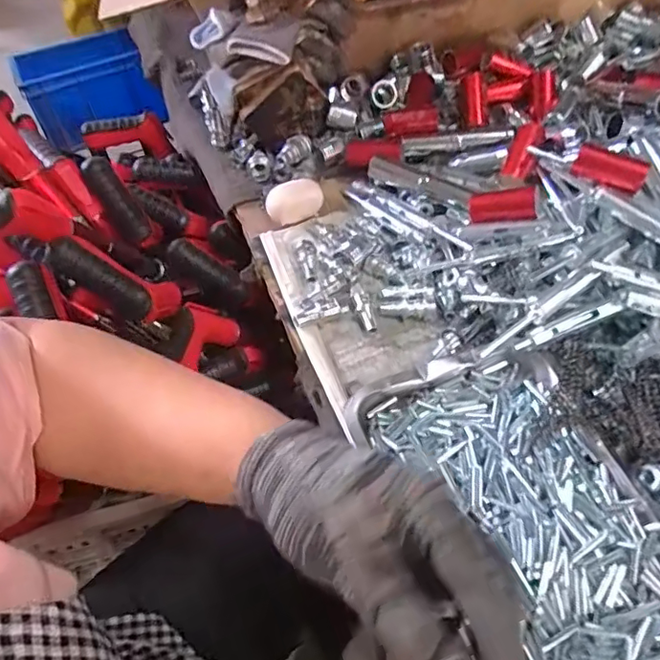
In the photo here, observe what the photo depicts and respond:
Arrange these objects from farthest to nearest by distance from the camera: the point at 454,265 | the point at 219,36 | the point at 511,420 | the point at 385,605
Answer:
the point at 219,36, the point at 454,265, the point at 511,420, the point at 385,605

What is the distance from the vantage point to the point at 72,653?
0.812 ft

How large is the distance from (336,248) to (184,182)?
1.012 feet

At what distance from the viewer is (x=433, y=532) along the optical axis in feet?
0.769

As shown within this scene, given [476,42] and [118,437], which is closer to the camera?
[118,437]

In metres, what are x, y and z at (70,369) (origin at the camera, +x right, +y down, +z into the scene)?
(-0.158, 0.024, 0.331)

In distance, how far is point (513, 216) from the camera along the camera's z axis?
51.1 centimetres

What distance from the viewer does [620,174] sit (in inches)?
19.06

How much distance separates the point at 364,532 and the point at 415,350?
286 mm

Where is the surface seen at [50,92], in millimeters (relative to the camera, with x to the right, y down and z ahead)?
(-571, -485, 1109)

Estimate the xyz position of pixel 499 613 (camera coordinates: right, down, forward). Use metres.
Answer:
(0.069, 0.115, 0.220)

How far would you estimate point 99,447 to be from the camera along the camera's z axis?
331mm

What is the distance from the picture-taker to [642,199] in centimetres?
48.6

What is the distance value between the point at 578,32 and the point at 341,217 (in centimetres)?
42.2

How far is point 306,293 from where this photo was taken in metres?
0.529

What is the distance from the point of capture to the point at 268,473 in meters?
0.259

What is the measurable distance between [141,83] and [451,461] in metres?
1.033

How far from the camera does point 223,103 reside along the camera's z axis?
0.639 m

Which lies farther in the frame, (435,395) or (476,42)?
(476,42)

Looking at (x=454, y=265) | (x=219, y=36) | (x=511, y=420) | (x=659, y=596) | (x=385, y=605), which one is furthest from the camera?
(x=219, y=36)

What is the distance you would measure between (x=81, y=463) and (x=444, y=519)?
0.764ft

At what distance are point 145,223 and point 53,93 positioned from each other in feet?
2.156

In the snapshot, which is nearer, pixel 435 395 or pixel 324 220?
pixel 435 395
